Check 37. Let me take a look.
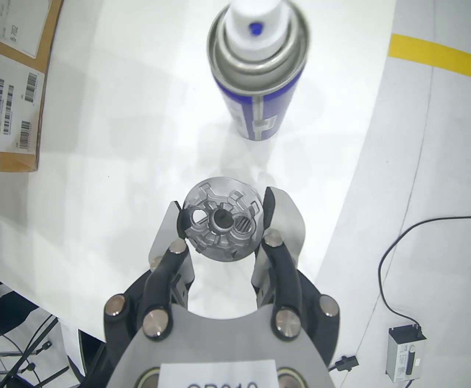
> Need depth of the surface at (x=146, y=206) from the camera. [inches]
7.9
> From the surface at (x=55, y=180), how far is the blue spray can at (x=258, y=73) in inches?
11.2
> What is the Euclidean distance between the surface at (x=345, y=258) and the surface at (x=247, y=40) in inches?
32.5
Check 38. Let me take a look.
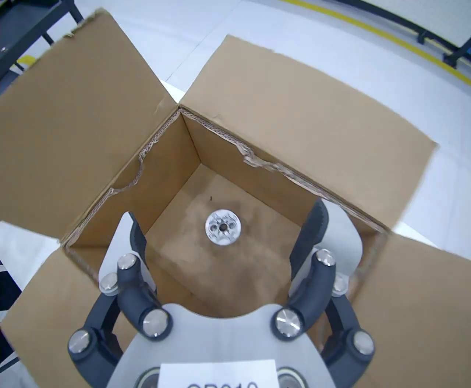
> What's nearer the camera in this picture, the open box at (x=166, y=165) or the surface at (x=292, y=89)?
surface at (x=292, y=89)
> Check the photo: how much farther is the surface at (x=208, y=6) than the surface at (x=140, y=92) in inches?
51.1
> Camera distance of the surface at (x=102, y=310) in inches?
2.9
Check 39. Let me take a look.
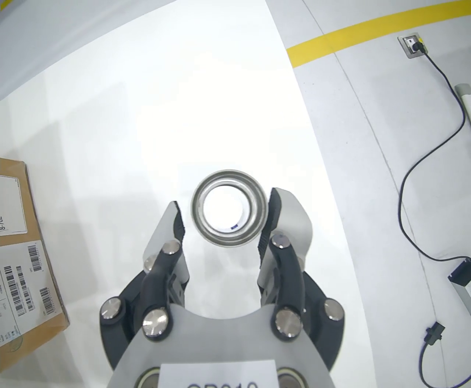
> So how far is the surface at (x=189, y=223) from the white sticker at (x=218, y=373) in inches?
6.3
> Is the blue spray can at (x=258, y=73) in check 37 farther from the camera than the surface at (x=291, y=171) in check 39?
no
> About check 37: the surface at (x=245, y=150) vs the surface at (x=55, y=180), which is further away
surface at (x=55, y=180)
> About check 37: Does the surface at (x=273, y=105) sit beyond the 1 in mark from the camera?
yes
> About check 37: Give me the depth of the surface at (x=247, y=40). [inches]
2.4
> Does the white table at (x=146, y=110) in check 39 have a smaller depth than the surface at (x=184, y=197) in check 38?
yes
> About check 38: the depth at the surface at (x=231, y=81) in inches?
8.8
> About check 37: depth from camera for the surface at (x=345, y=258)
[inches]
26.9
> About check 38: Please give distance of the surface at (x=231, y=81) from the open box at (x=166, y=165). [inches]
6.0
